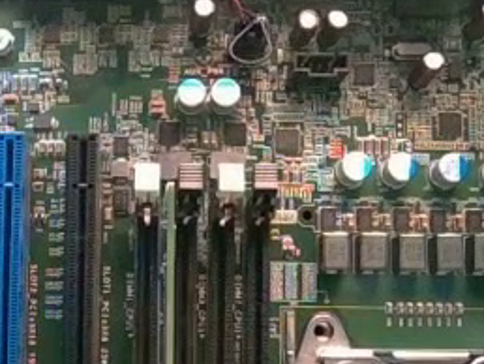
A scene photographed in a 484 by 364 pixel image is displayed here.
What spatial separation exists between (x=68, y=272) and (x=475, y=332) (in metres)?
0.115

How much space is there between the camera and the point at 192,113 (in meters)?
0.217

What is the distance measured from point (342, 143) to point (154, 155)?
54 mm

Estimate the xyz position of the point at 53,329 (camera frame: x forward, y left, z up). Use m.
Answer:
(0.201, 0.053, -0.041)

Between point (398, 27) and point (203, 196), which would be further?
point (398, 27)

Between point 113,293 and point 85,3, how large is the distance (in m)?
0.086

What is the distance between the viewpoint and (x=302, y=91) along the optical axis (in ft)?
0.731

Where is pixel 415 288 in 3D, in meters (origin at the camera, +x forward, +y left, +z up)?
(0.215, -0.048, -0.030)

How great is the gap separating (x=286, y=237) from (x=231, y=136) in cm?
3.3

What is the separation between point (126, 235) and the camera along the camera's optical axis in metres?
0.209

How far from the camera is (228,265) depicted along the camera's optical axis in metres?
0.208

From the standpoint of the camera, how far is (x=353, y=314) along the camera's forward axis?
211 mm

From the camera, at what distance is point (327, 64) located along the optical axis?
218 millimetres

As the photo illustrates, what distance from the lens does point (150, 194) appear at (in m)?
0.194

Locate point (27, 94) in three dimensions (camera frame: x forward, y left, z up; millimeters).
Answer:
(214, 63, 26)

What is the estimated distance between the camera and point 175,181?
20.8 cm

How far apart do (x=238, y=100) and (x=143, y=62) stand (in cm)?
3.0

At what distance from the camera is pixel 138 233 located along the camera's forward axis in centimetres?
20.6

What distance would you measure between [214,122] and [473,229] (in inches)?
3.12
